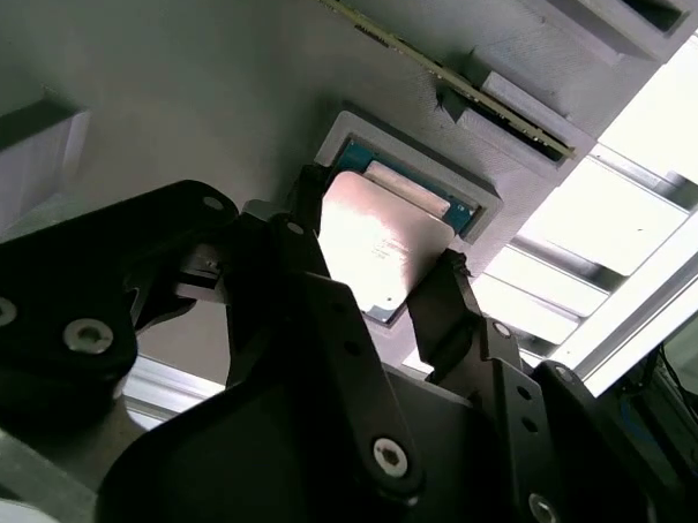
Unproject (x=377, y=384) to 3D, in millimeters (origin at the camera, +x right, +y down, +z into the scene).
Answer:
(5, 20, 74)

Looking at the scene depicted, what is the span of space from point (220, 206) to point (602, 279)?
0.151 meters

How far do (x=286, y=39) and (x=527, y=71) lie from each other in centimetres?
7.0

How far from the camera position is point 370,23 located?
107 mm

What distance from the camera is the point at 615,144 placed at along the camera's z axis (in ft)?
0.490

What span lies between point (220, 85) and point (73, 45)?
0.142 ft

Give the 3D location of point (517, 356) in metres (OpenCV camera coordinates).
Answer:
(0.042, 0.024, 0.114)

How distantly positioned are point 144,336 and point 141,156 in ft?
0.266

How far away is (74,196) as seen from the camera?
0.155 meters

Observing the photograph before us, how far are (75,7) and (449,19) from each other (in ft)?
0.339

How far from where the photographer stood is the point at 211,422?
6.3 centimetres

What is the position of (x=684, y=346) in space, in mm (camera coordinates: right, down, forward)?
(805, 204, 1098)

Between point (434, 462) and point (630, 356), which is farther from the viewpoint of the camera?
point (630, 356)

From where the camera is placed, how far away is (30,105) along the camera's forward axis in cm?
13.2

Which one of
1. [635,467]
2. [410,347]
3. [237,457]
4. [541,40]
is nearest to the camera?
[237,457]

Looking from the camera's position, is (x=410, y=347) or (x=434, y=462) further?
(x=410, y=347)

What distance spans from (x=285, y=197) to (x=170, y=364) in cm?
10.0

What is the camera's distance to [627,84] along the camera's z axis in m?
0.133

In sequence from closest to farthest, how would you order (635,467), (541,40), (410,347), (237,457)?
(237,457) → (635,467) → (541,40) → (410,347)

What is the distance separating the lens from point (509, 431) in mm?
80

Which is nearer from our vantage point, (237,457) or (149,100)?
(237,457)

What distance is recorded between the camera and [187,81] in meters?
0.135

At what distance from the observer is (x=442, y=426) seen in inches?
3.20
